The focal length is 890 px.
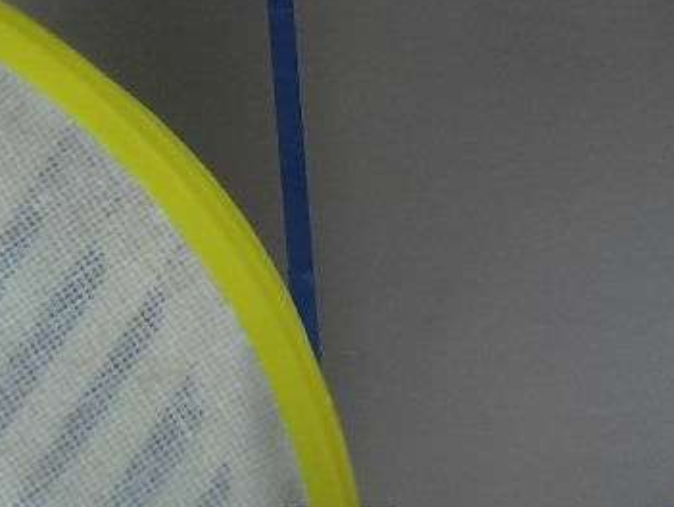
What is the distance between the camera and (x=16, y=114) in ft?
0.47

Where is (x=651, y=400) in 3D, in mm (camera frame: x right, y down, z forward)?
(130, 61, 380)

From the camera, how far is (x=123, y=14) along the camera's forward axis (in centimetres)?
32.9

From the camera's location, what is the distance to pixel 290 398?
12.7 centimetres

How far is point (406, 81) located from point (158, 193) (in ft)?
0.78

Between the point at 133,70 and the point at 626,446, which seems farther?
the point at 626,446

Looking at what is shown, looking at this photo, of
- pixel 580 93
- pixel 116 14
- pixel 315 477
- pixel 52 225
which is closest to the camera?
pixel 315 477

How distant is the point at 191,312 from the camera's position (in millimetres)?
151

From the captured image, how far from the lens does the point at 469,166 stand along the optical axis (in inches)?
14.00

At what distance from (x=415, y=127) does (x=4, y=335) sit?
227mm

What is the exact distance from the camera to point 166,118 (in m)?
0.34

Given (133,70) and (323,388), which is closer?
(323,388)

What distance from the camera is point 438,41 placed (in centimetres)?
35.0

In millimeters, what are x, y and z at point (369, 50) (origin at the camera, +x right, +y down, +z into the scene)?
(13, -79, 346)

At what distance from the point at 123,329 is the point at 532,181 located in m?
0.24

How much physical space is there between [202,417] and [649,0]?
0.946 feet

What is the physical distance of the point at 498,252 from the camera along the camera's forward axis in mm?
361

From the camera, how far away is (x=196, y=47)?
0.33 m

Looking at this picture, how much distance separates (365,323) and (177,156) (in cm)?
23.3

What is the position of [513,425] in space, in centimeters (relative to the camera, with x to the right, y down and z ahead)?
(7.2, 7.0, 36.9)

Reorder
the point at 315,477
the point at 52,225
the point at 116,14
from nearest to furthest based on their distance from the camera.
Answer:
the point at 315,477 → the point at 52,225 → the point at 116,14

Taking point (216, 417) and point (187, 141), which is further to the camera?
point (187, 141)
